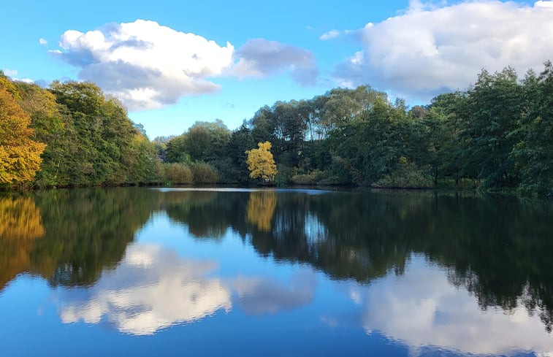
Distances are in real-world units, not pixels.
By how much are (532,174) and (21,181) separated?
113ft

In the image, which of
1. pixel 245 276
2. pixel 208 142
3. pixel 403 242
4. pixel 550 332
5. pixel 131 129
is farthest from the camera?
pixel 208 142

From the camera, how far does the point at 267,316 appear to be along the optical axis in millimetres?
4934

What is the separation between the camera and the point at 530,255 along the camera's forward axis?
8.20 m

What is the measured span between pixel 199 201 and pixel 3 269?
15.3m

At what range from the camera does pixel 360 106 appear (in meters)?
51.5

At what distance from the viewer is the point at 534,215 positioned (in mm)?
15211

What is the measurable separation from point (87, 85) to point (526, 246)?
134 feet

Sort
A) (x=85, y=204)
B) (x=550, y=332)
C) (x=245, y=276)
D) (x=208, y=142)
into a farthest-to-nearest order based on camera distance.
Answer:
(x=208, y=142), (x=85, y=204), (x=245, y=276), (x=550, y=332)

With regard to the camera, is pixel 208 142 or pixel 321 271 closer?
pixel 321 271

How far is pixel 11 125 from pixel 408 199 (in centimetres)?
2643

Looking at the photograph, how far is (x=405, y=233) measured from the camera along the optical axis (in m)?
11.4

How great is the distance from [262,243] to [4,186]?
89.4 feet

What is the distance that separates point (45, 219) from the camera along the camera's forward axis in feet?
44.1

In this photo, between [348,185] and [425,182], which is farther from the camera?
[348,185]

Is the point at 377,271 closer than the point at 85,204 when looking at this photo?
Yes

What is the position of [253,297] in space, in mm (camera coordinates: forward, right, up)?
(5648, -358, -1824)

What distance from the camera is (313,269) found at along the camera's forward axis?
23.6 ft

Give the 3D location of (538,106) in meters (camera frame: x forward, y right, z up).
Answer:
(19.78, 14.07, 3.84)

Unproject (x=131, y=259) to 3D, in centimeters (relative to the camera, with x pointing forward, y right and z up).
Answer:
(795, -312, -175)

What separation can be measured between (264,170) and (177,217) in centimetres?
3764

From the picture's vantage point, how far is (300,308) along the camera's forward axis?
5.21 metres

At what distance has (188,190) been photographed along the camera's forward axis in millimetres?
36500
